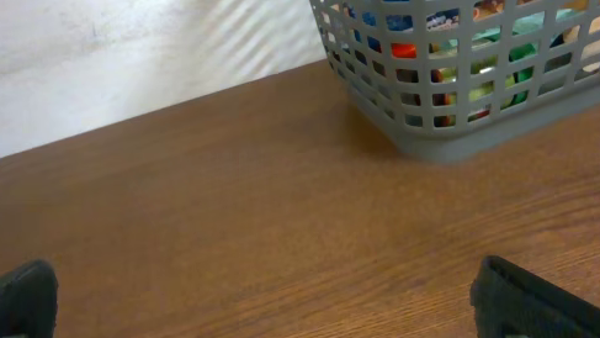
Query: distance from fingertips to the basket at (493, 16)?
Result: ~10.3in
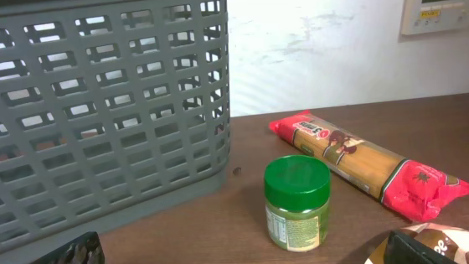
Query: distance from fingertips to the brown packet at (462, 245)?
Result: ~9.6in
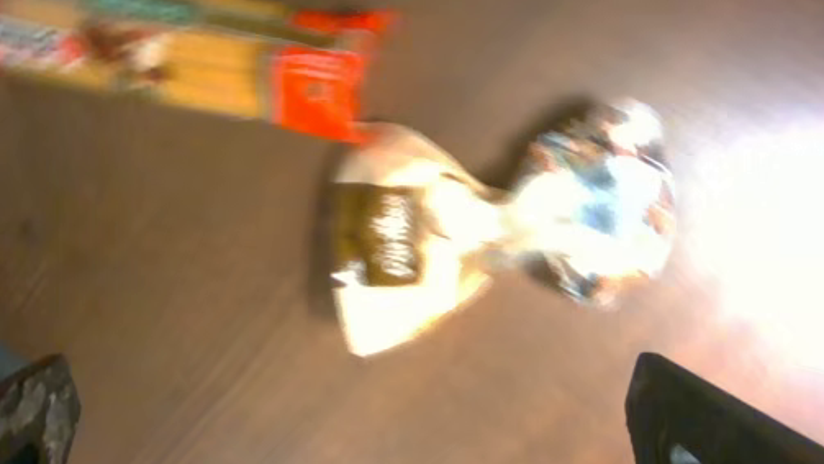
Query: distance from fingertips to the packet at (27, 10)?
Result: ~13.4in
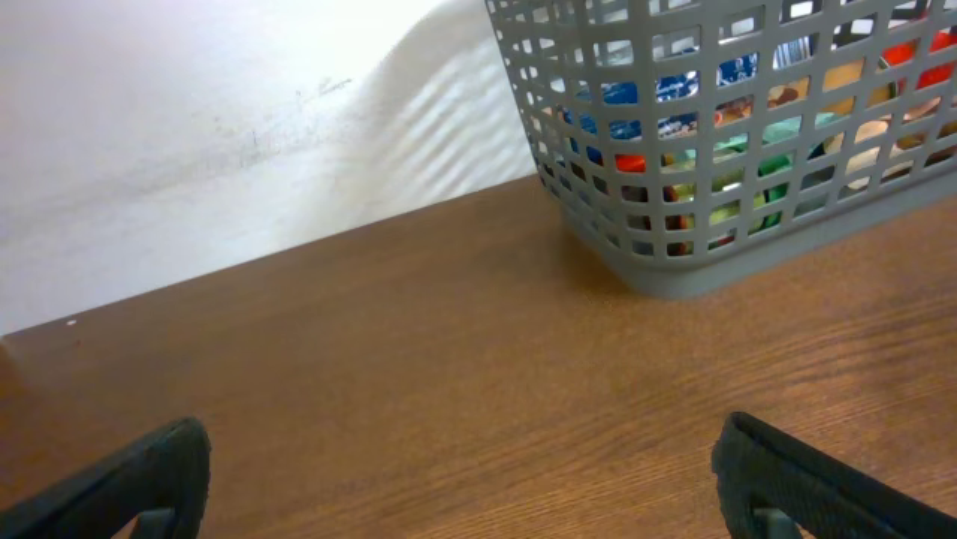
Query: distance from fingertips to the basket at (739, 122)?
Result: ~10.3in
